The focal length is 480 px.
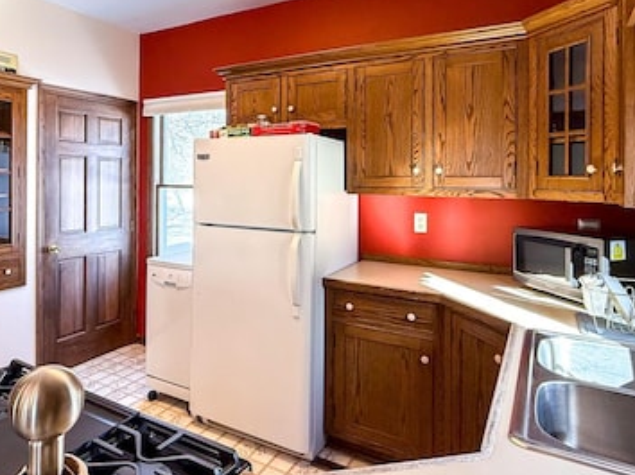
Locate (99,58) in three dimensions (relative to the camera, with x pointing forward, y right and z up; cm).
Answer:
(336, -170, 140)

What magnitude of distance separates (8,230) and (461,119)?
9.22ft

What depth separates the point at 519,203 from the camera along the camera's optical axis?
2.74 meters

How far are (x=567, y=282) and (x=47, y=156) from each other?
123 inches

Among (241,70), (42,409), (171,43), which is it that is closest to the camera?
(42,409)

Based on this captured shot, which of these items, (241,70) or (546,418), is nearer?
(546,418)

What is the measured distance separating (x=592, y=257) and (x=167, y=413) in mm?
2425

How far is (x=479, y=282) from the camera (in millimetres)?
2648

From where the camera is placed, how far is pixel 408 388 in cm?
250

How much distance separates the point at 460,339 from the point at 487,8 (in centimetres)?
177

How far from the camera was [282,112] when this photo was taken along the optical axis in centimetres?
287

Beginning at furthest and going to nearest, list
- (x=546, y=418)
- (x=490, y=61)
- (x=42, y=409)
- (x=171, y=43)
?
(x=171, y=43) → (x=490, y=61) → (x=546, y=418) → (x=42, y=409)

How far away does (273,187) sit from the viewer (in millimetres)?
2447

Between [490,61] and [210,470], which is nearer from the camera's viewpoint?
[210,470]

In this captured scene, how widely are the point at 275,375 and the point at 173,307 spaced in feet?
2.99

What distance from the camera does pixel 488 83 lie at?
240 cm

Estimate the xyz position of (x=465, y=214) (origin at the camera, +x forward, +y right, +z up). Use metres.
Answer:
(2.88, 0.81, 0.16)

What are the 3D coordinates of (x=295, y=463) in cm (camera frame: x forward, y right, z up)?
(258, -14, -111)

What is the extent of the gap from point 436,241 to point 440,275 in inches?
10.2

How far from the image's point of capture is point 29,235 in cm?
301

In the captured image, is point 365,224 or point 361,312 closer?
point 361,312

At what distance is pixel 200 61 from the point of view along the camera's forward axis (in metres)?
3.51

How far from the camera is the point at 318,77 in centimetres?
276
